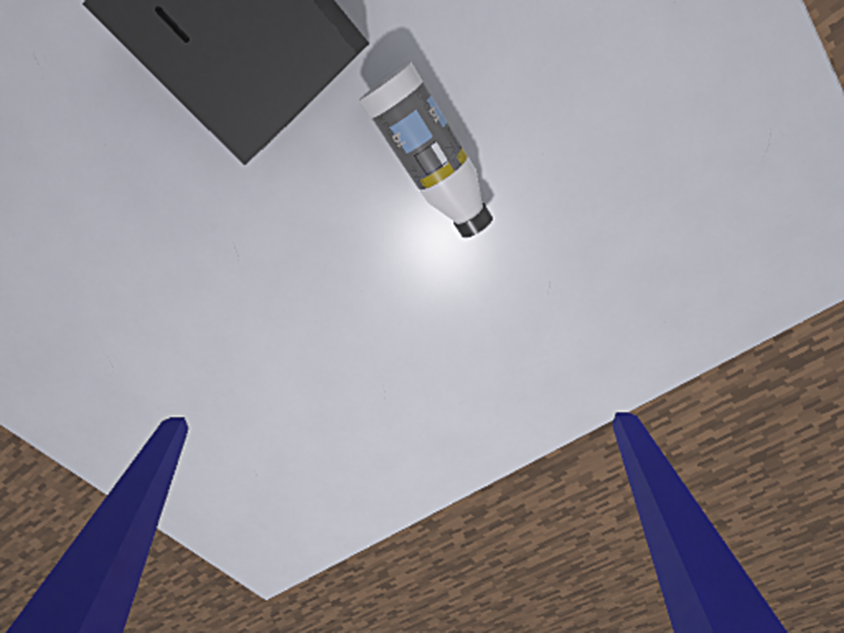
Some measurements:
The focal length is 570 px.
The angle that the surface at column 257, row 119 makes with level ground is 0 deg.
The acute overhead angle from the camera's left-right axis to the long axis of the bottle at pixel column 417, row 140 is 57 deg.
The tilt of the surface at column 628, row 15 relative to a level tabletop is 0 deg.
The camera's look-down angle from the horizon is 59 deg.
